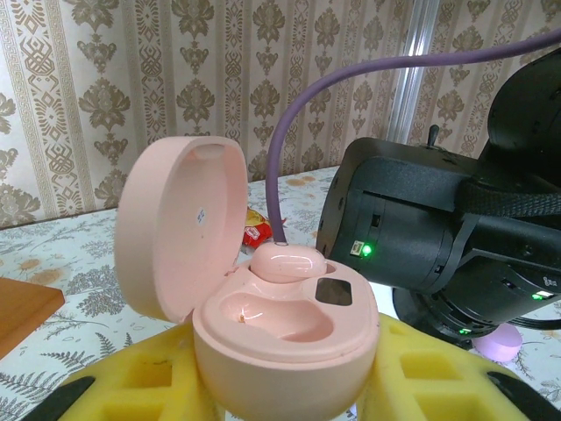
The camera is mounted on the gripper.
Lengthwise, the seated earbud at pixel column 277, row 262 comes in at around 0.021 meters.
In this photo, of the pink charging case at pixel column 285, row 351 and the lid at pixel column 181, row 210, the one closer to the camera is the pink charging case.
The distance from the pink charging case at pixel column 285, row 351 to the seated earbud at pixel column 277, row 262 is 0.034 meters.
